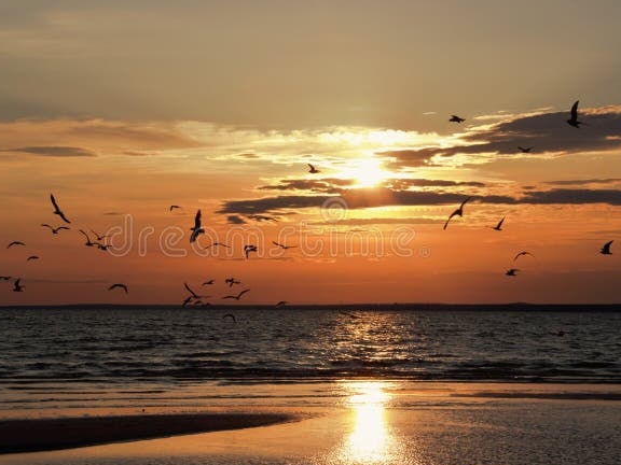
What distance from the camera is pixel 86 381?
55.8 m

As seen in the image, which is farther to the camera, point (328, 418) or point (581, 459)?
point (328, 418)

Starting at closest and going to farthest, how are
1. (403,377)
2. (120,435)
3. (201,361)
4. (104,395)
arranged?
(120,435) → (104,395) → (403,377) → (201,361)

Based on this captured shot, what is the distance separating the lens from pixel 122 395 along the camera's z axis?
151ft

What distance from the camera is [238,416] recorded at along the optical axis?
37.1 metres

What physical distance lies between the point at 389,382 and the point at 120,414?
2366 centimetres

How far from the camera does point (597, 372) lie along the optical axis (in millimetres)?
68289

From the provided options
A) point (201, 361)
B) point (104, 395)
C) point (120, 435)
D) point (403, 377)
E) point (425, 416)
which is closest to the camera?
point (120, 435)

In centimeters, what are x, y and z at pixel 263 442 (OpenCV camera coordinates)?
(-162, 726, 2965)

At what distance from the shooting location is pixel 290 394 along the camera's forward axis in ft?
156

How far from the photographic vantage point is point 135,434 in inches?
1242

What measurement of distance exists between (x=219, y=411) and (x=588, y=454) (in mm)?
16948

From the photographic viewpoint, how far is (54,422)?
34270 millimetres

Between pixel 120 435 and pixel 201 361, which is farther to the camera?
pixel 201 361

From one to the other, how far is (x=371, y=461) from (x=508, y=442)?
20.4ft

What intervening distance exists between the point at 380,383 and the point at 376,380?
2769 millimetres

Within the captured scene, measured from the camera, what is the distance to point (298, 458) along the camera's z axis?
26675mm

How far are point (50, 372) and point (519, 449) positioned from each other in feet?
144

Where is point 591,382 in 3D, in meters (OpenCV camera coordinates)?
(18.59, 9.98, 58.18)

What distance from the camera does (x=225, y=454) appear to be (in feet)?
90.0

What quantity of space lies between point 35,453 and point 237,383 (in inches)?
1099

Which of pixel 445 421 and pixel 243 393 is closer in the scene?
pixel 445 421

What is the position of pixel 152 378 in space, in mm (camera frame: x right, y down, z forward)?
(-10967, 10159, 59381)
